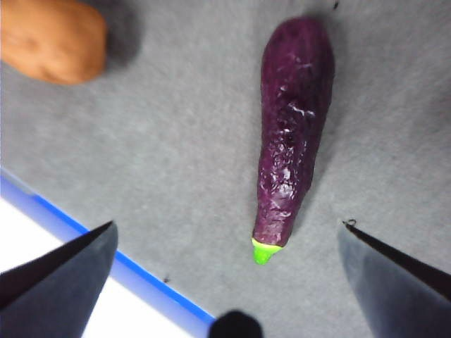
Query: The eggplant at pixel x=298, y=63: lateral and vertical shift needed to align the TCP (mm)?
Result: right by 38 millimetres, up by 63 millimetres
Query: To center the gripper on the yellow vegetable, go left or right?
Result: left
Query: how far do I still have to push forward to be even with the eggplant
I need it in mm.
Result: 71 millimetres
